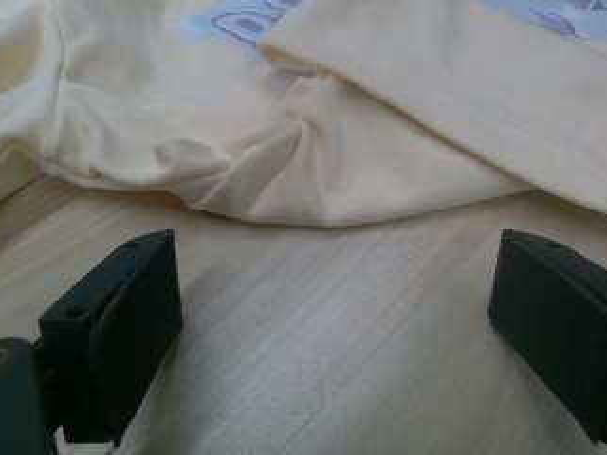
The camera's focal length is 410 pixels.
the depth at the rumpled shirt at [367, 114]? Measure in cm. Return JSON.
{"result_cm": 12.3}
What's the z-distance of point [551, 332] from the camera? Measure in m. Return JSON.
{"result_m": 0.071}
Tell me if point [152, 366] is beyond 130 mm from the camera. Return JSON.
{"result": false}
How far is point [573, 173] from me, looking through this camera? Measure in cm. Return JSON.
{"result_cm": 11.5}
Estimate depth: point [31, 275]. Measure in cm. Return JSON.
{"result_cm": 10.5}
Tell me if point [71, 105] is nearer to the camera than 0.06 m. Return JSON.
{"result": false}
